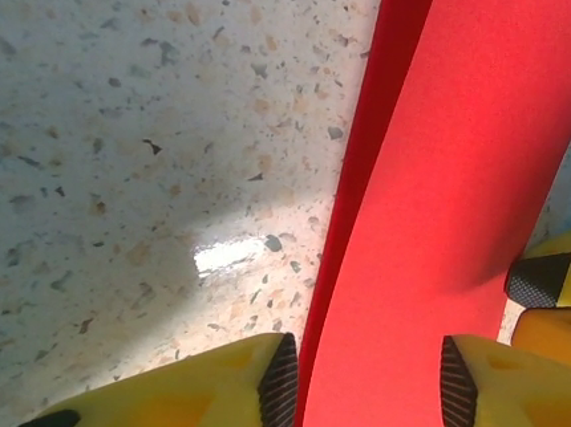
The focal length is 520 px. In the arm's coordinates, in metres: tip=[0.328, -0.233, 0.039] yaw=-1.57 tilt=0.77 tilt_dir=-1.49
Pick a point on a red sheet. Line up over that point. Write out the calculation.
Red sheet: pixel (448, 177)
Going straight down, the gripper lands at: (276, 287)
Error right in the image ~ 0.055 m
Error up in the image ~ 0.010 m
Image right, in the arm's axes = (cos(yaw), sin(yaw)) = (cos(-1.57), sin(-1.57)) = (0.001, -1.000)
Image up, in the arm's axes = (-sin(yaw), cos(yaw)) = (1.000, 0.001)
Move = error right * image right + error up * image up = 0.055 * (0.001, -1.000) + 0.010 * (1.000, 0.001) = (0.010, -0.055) m
New position = tip + move = (0.328, -0.233) + (0.010, -0.055) = (0.338, -0.288) m
Length of the move = sqrt(0.010**2 + (-0.055)**2) = 0.056 m
Lined up before moving (within 0.02 m)? 0.056 >= 0.02, so no
